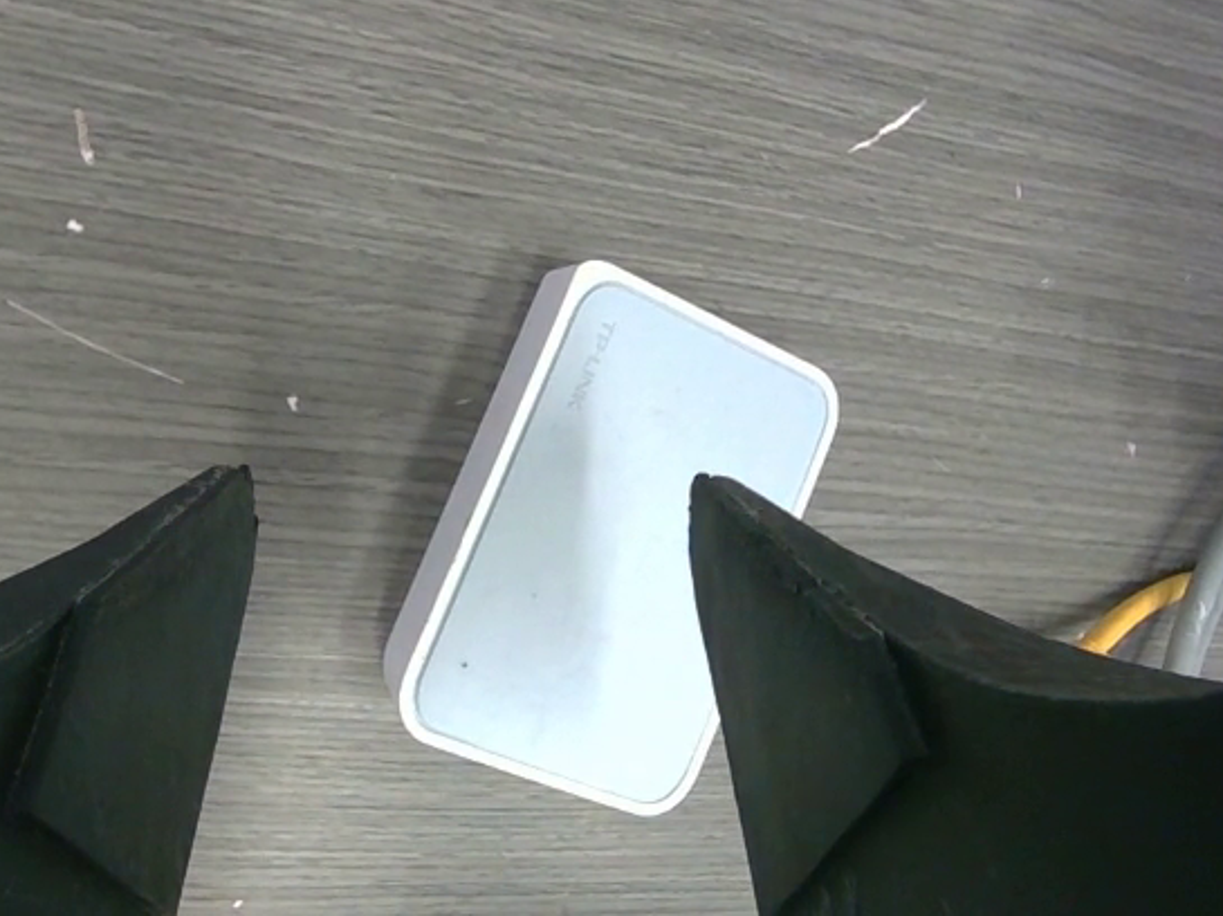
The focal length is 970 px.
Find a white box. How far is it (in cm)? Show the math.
Location: (546, 667)
Edge pixels: (515, 773), (709, 314)
Span in the image = sqrt((709 - 515)^2 + (773 - 314)^2) = 498 px
Real span ≈ 10.2 cm
Depth = focal length * real span / span in the image = 970 * 10.2 / 498 = 19.9 cm
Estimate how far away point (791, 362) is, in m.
0.209
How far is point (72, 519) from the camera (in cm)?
19.4
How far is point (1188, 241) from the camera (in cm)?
26.4
